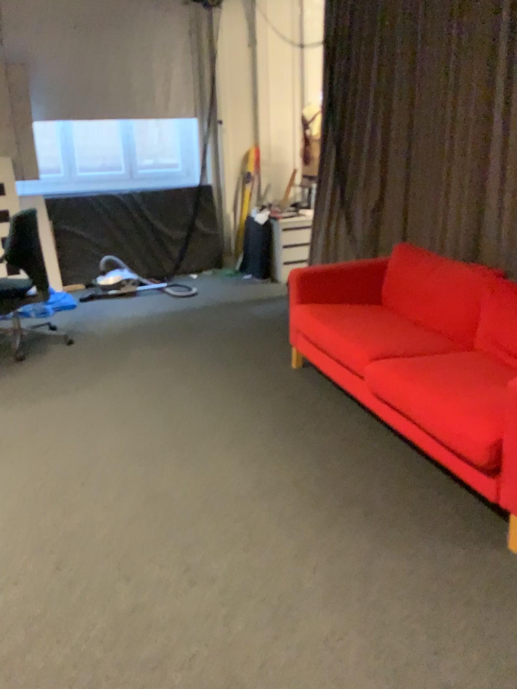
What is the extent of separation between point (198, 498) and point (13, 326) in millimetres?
2585

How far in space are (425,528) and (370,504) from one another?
25cm

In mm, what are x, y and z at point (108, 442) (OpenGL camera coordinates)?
(-737, -484, -3202)

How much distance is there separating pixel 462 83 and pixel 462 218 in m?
0.79

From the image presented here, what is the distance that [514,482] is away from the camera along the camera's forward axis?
2189 millimetres

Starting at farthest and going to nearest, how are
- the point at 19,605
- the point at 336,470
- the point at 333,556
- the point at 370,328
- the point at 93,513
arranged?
the point at 370,328
the point at 336,470
the point at 93,513
the point at 333,556
the point at 19,605

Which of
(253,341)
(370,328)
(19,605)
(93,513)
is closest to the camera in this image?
(19,605)

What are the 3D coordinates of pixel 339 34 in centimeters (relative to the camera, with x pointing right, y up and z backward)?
(61, 234, -477)

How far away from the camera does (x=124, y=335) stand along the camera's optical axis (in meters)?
4.73

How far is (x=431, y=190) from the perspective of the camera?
4.18 metres

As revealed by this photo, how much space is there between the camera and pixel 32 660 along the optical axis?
1.92 meters

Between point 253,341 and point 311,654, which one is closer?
point 311,654

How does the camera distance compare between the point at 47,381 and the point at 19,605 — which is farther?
the point at 47,381

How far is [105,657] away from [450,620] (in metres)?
1.05

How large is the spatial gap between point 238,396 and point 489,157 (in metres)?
1.99

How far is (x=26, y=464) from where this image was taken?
3029 mm

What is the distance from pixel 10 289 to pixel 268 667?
3367mm

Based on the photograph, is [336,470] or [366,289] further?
[366,289]

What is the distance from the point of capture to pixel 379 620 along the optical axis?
6.64ft

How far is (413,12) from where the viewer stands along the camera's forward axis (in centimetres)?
404

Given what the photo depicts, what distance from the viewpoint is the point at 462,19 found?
12.0 ft

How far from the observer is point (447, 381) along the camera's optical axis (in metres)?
2.69

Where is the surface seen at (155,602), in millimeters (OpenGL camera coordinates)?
(-337, -841, -2133)
